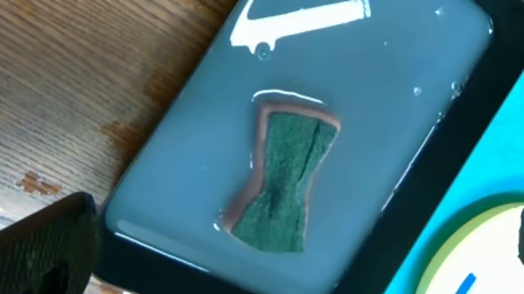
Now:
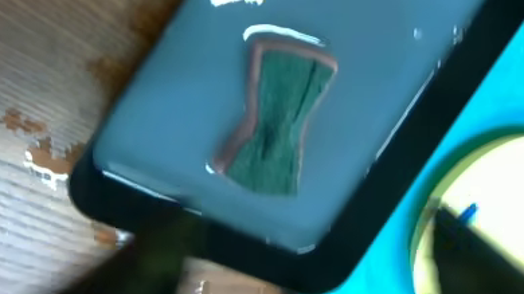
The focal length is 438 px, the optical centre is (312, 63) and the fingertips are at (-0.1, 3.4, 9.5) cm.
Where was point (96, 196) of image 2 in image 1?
[108, 257]
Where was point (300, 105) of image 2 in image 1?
[305, 163]
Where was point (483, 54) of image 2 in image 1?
[480, 110]
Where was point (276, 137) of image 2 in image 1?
[282, 195]
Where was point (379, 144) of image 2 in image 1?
[384, 199]
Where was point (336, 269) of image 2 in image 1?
out of view
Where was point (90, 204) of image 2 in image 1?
[102, 265]
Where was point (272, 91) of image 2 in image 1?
[277, 151]
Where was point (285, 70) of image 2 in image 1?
[290, 130]
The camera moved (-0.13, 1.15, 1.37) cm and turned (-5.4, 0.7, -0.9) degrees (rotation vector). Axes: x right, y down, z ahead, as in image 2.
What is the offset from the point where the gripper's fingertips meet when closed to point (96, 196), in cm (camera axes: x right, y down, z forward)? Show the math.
Match in image 1: (108, 257)
Lens distortion: small, but there's too little parallax to triangulate reliably
Depth by eye ≈ 23.8 cm
Right of the camera ≈ -11.9 cm
Down from the camera ≈ 7.3 cm
Offset = (right, down, depth) - fingertips = (-11.9, 7.3, 23.8) - (-0.1, 3.4, 9.5) = (-11.8, 3.9, 14.3) cm
Would the fingertips close on that exact spot? no
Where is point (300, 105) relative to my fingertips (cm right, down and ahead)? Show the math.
Match in image 1: (305, 163)
Lens distortion: small, but there's too little parallax to triangulate reliably
Depth by eye ≈ 26.3 cm
Right of the camera = (x - centre x) · depth / focal length = (300 - 312) · 26.3 / 438 = -0.7 cm
Down from the camera = (y - centre y) · depth / focal length = (105 - 63) · 26.3 / 438 = 2.5 cm
Offset = (right, down, depth) - fingertips = (-0.7, 2.5, 26.3) - (-0.1, 3.4, 9.5) = (-0.6, -0.9, 16.8) cm
Would the fingertips close on that exact spot? no
